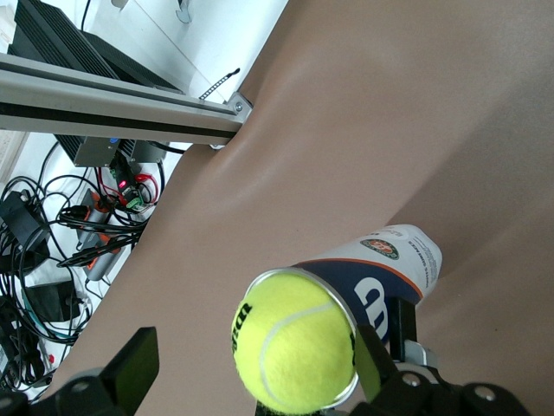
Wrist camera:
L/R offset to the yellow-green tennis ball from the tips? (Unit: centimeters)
right: 1.7 cm
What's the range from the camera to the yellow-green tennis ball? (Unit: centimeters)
15.4 cm
